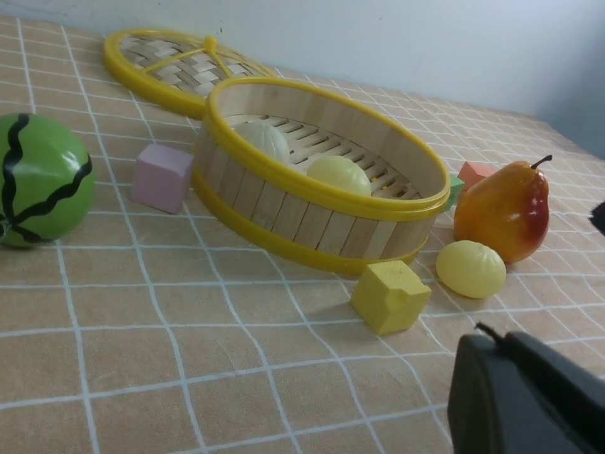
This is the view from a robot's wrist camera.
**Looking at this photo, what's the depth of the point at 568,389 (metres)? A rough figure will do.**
~0.10 metres

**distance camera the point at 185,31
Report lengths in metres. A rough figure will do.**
~0.73 metres

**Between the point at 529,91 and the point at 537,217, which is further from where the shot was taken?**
the point at 529,91

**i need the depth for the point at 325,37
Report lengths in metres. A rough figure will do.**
~0.83 metres

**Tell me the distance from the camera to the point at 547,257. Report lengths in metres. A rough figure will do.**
~0.60 metres

